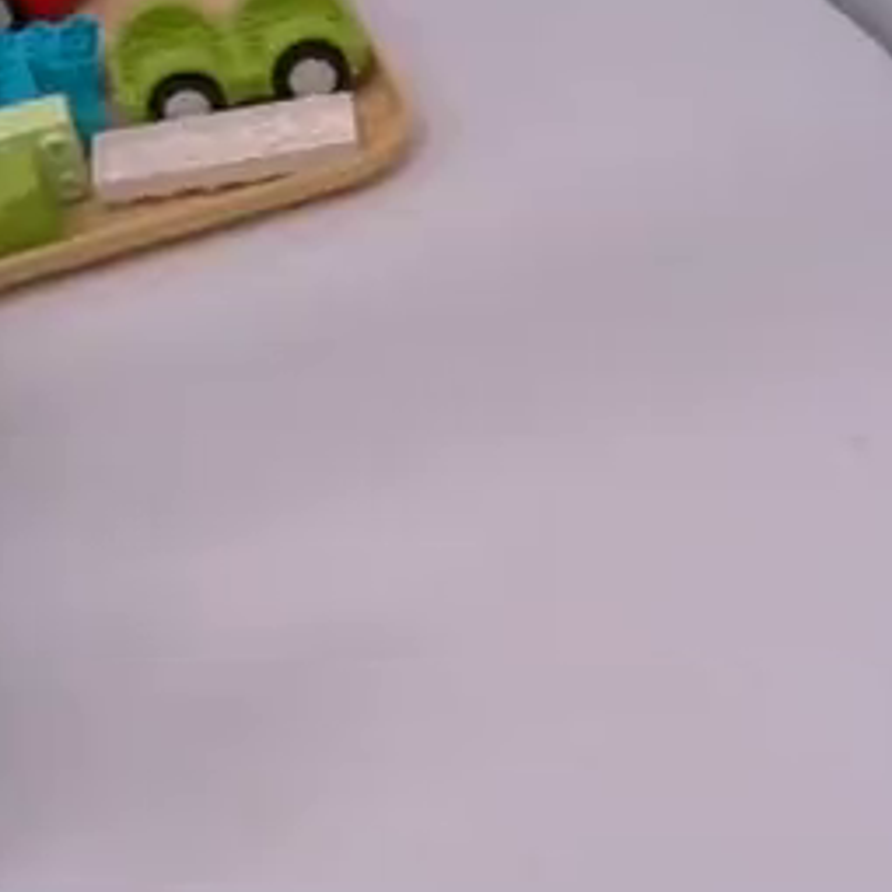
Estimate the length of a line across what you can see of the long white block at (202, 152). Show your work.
True span ~ 9.5 cm
Opposite edges: (91, 171), (353, 128)
Span in pixels = sqrt((353 - 91)**2 + (171 - 128)**2) = 266 px
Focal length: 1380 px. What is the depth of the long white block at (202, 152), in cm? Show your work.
Distance from the camera = focal length * true span / span in pixels = 1380 * 9.5 / 266 = 49.3 cm
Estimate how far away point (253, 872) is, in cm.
32.5
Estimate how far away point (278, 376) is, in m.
0.43
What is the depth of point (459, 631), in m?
0.36
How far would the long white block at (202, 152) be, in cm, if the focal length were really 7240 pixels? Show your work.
Distance from the camera = focal length * true span / span in pixels = 7240 * 9.5 / 266 = 258.6 cm
